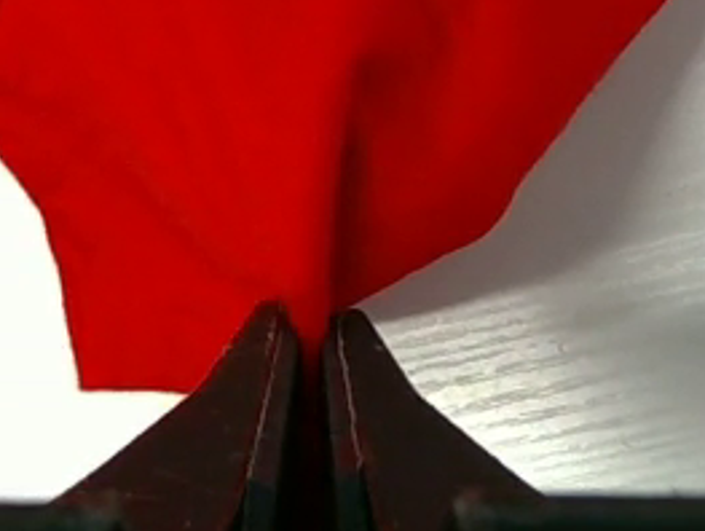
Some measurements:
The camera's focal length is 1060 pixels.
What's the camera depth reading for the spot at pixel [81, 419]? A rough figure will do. 248 mm
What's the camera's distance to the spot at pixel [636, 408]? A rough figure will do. 197 mm
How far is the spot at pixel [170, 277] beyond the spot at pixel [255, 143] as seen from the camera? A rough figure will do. 35 mm
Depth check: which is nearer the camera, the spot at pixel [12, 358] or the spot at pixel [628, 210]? the spot at pixel [628, 210]
